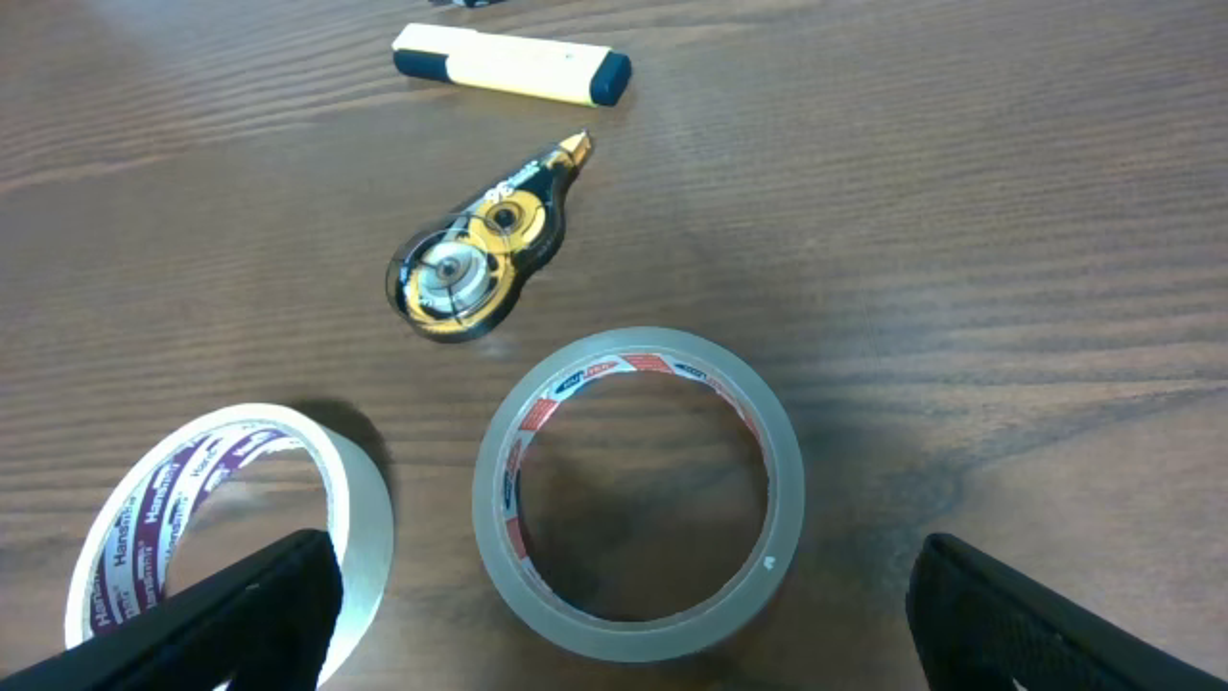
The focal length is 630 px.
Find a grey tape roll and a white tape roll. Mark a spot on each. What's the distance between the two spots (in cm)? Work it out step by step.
Grey tape roll: at (666, 352), depth ≈ 19.0 cm
White tape roll: at (118, 586), depth ≈ 19.0 cm
Gap in the image plane ≈ 18.4 cm
Depth gap = 19.0 − 19.0 = 0.0 cm
Distance = √(gap in the image plane² + depth gap²) = √(18.4² + 0.0²) = 18.4 cm
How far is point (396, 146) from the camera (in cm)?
27.9
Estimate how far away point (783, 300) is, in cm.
20.2
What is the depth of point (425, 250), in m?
0.230
